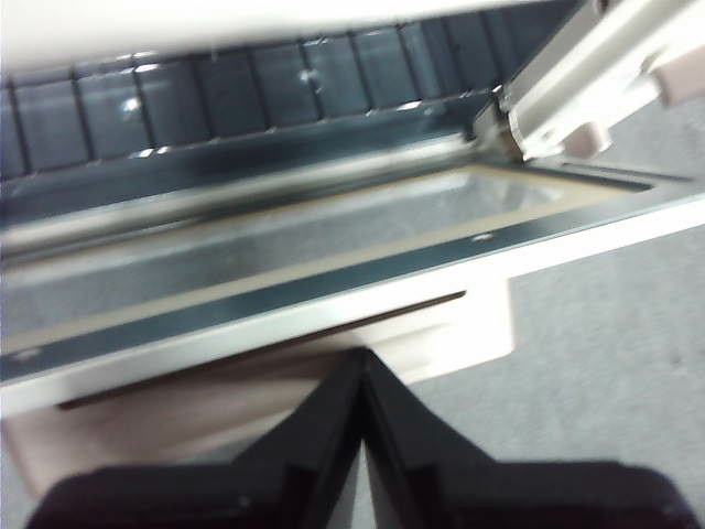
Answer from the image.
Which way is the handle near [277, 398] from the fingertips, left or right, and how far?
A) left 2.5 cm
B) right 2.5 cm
A
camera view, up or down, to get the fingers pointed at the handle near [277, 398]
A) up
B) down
B
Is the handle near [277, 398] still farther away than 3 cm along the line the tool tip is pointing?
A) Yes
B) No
B
